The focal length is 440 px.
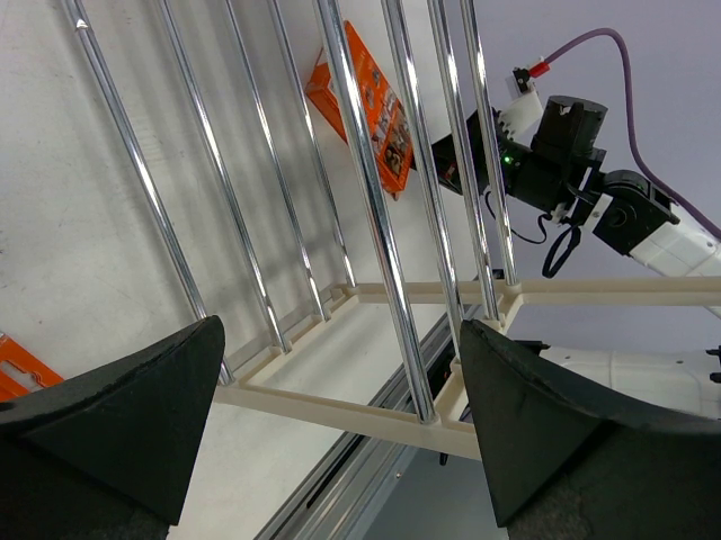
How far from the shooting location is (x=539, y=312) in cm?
92.5

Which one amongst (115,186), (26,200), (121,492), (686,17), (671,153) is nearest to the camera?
(121,492)

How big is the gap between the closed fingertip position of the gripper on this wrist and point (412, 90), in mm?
137

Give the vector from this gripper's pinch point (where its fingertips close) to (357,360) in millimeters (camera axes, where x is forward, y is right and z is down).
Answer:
(354, 4, 80)

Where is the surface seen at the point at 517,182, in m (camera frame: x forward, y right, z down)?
(0.492, 0.178, -0.103)

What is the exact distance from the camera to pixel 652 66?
660 mm

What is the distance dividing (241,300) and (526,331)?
2.475 ft

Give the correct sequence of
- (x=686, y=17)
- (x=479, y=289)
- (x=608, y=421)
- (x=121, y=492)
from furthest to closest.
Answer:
(x=686, y=17)
(x=479, y=289)
(x=121, y=492)
(x=608, y=421)

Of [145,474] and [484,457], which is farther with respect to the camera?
[484,457]

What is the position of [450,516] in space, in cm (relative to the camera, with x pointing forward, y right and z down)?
(67.7, 14.1, 37.3)

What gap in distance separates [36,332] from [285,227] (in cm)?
21.5

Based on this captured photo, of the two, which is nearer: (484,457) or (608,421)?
(608,421)

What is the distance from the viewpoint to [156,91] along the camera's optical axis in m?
0.311

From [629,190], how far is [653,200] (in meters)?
0.029

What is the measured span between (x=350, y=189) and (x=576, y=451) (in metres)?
0.448

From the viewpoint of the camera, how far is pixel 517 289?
35.1 centimetres

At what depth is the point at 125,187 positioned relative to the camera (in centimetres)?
29.2

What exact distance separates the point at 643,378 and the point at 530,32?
56.5 cm

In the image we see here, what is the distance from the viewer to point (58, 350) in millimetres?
257

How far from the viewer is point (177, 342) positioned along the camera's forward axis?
0.116m

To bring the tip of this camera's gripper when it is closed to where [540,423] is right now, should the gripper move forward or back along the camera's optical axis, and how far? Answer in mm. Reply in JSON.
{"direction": "back", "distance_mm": 64}

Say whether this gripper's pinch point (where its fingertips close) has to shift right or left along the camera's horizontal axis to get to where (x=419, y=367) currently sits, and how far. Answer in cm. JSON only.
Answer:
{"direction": "right", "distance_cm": 3.5}

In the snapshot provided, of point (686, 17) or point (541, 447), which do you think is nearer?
point (541, 447)

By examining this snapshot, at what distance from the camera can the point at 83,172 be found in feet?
0.888

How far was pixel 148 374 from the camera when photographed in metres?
0.096

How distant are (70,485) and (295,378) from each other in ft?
1.168

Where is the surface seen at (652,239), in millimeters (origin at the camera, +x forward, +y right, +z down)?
(435, 292, -36)
